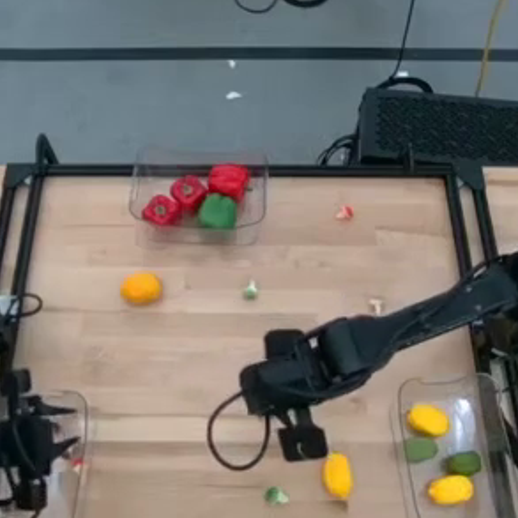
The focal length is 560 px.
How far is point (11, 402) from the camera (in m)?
0.743
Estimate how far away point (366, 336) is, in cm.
64.1
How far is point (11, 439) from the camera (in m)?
0.686
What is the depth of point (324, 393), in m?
0.652
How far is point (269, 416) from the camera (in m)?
0.728
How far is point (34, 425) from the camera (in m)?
0.677
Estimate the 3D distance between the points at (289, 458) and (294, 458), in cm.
0.8
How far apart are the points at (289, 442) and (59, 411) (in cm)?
32.0
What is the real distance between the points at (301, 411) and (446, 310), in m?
0.258
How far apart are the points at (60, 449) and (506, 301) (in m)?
0.599
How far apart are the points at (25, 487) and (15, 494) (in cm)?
2.7
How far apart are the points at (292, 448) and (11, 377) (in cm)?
38.1
